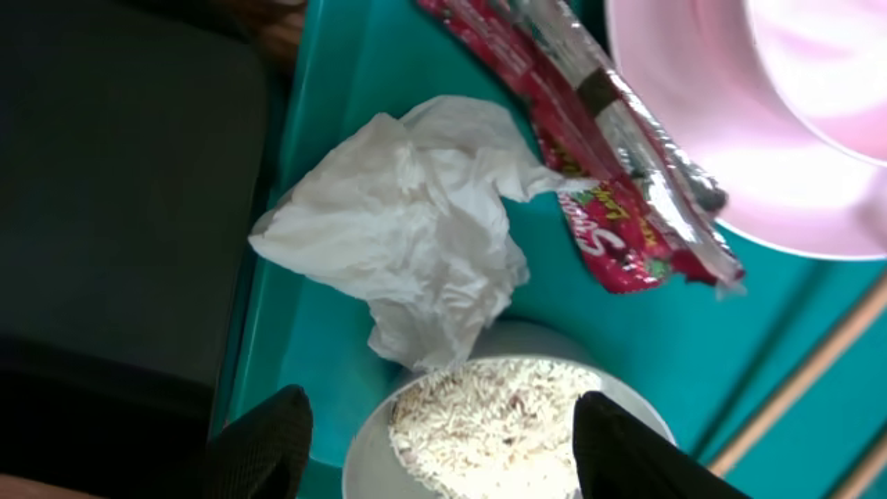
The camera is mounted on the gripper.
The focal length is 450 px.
The rice bowl at pixel x=362, y=451 sits on which side of the fingers, left or right?
Left
In the wrist camera, up or down from the end effector centerline, how far is the rice bowl at pixel x=362, y=451?
Down by 7.6 cm
What's the distance to the rice bowl at pixel x=362, y=451 from the camera position?
17.6 cm
